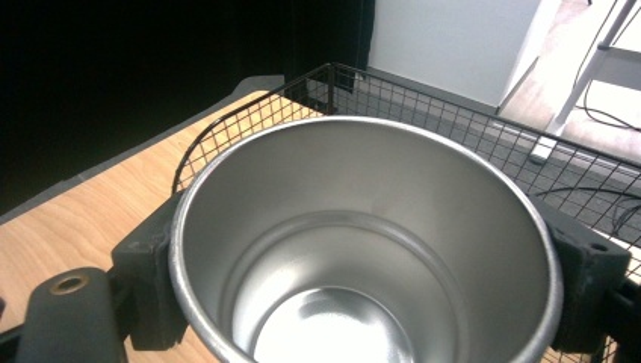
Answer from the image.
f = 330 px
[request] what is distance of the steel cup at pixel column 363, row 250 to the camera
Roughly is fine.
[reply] 12cm.
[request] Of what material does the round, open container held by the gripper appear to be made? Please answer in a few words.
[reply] Shiny, silver-coloured metal
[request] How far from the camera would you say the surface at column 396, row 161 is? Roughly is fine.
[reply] 10cm.
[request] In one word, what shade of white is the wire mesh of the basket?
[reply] Black
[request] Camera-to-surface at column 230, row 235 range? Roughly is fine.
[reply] 9cm.
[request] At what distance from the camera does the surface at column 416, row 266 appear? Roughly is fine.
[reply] 11cm.
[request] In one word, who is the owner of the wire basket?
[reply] Unknown
